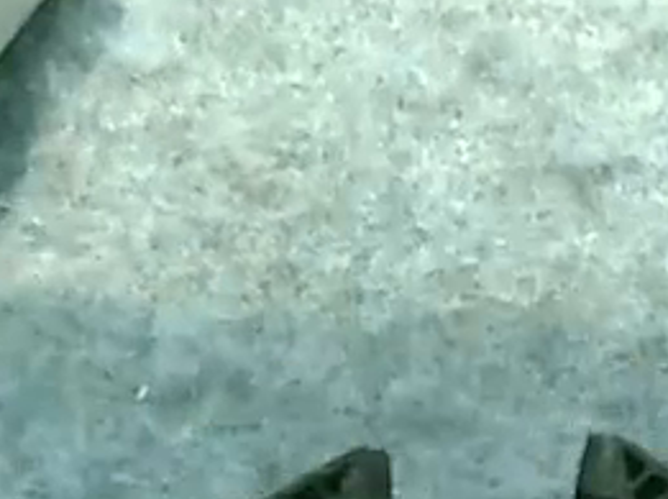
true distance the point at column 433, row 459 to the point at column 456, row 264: 2.5 cm
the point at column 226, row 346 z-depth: 14.8 cm
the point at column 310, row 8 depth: 15.7 cm
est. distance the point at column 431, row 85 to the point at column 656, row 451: 5.6 cm
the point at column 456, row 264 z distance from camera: 14.7 cm
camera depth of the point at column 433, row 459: 14.2 cm
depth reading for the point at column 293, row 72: 15.5 cm
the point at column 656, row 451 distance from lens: 14.0 cm
